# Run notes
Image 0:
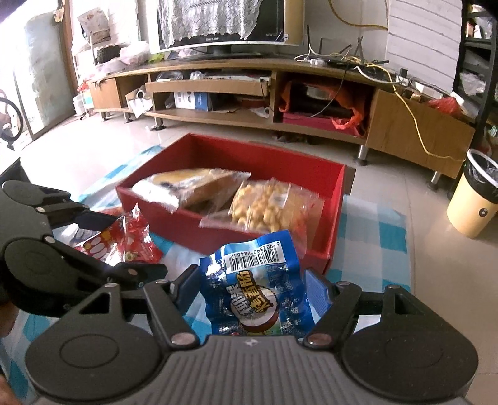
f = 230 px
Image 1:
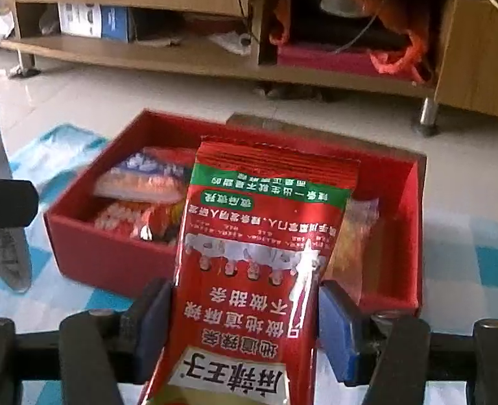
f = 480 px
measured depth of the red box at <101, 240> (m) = 0.340
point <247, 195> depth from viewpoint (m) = 0.159
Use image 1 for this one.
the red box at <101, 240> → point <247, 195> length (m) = 0.212
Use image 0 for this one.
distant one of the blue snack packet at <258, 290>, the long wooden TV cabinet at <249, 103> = long wooden TV cabinet
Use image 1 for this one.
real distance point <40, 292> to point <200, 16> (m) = 0.975
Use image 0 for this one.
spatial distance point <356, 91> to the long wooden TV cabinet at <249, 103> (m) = 0.519
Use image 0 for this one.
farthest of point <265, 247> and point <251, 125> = point <251, 125>
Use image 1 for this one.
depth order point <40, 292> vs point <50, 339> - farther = point <40, 292>
